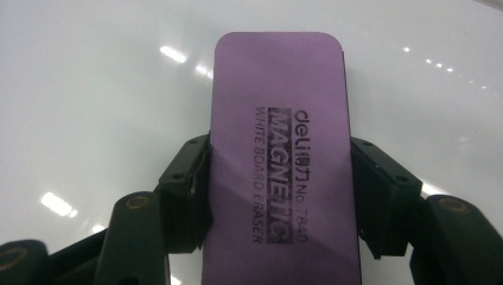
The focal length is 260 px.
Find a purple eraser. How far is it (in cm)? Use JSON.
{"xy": [281, 240], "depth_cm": 7.8}
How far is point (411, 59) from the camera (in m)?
0.134
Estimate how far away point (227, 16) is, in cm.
13.9
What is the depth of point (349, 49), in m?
0.135
